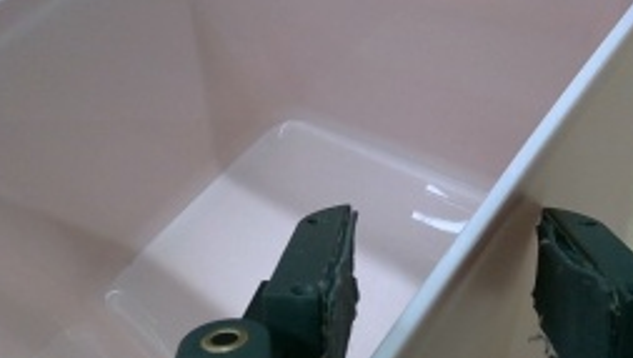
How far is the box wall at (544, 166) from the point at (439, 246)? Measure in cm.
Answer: About 15.0 cm
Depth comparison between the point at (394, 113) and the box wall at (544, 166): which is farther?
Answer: The point at (394, 113)
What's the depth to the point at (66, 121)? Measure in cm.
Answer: About 24.7 cm
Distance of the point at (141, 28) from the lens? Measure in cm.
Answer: About 25.6 cm
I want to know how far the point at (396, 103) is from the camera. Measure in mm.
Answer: About 247 mm
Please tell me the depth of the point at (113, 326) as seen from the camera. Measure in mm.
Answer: About 266 mm
